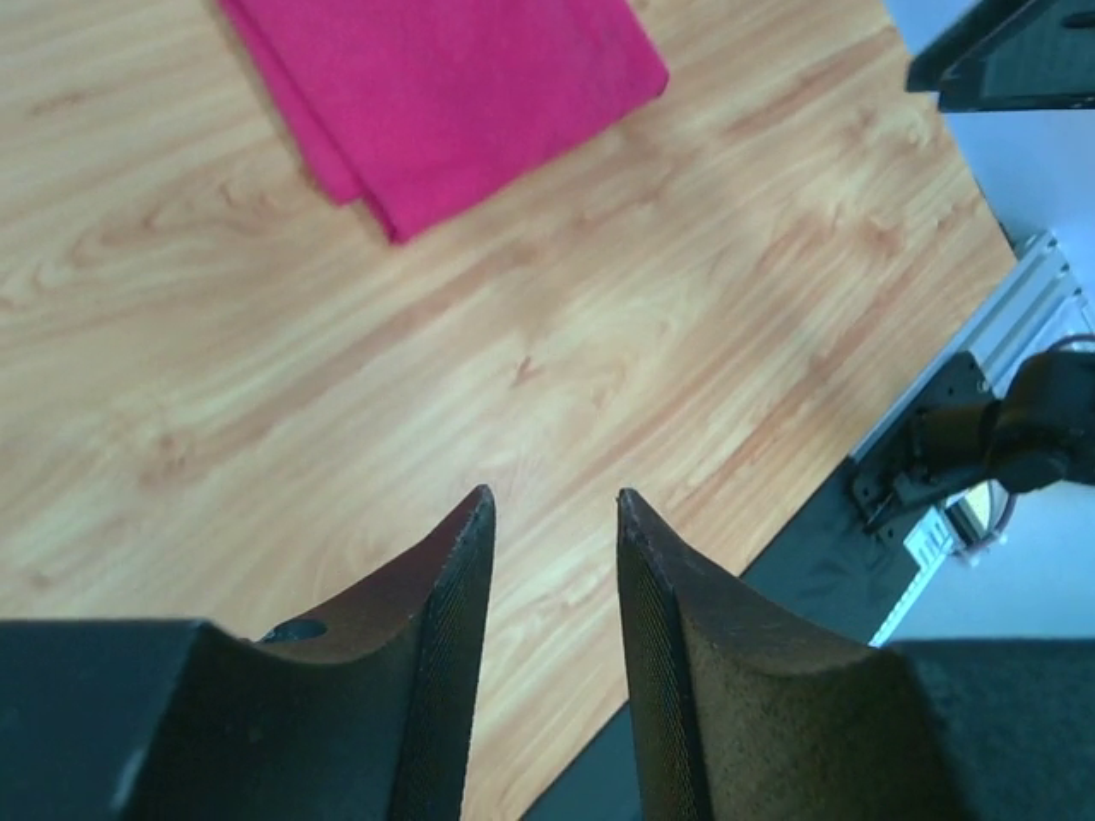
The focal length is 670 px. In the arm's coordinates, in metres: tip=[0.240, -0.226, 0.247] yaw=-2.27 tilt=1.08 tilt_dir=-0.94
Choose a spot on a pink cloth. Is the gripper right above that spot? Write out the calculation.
Pink cloth: pixel (416, 103)
Going straight down, the gripper lands at: (377, 517)
Gap right in the image ≈ 0.003 m
Gap up in the image ≈ 0.226 m
Image right, in the arm's axes = (cos(yaw), sin(yaw)) = (cos(-2.27), sin(-2.27)) = (-0.644, -0.765)
Image up, in the arm's axes = (-sin(yaw), cos(yaw)) = (0.765, -0.644)
Move = gap right × image right + gap up × image up = 0.003 × (-0.644, -0.765) + 0.226 × (0.765, -0.644) = (0.171, -0.148) m
Target = tip + move = (0.240, -0.226) + (0.171, -0.148) = (0.411, -0.374) m
Distance to move = √(0.171² + (-0.148)²) = 0.226 m
Lined up (within 0.02 m)? 0.226 ≥ 0.02, so no
